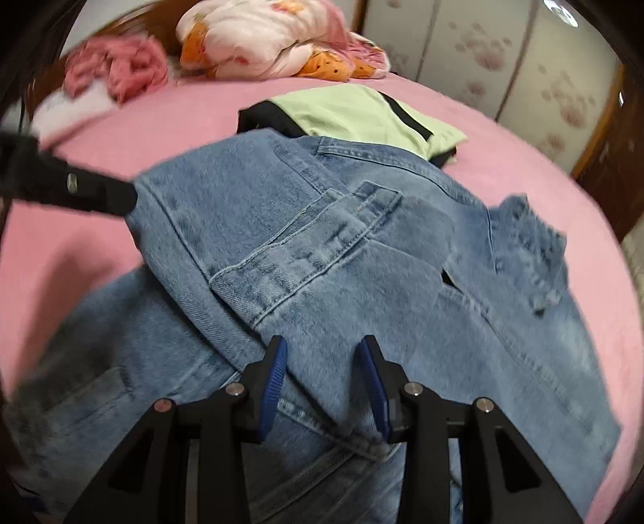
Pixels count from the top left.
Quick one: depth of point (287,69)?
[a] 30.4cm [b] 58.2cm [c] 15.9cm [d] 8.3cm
b

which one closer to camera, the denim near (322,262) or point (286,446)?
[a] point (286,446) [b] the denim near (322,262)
a

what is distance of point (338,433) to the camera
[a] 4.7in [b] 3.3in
a

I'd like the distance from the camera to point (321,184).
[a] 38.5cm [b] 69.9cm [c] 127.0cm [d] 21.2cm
d

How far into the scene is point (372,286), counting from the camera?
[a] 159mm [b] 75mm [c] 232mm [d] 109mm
a

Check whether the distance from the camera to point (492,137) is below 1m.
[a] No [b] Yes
b

